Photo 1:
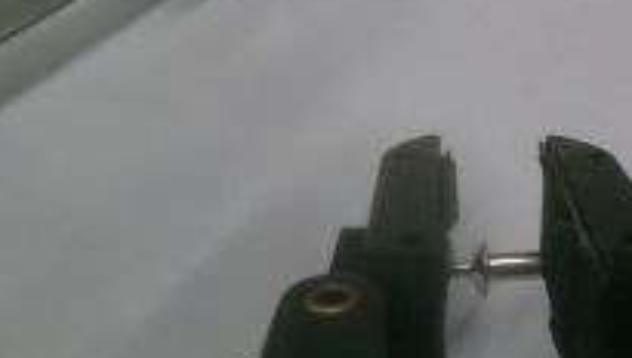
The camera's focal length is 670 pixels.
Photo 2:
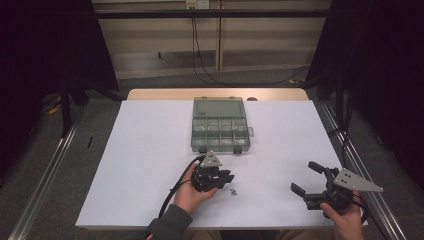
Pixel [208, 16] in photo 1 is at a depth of 154 millimeters.
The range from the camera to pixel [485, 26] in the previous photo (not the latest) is 158 millimeters.
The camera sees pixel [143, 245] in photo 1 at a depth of 123 millimeters.
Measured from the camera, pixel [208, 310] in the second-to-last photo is 116 millimeters away.
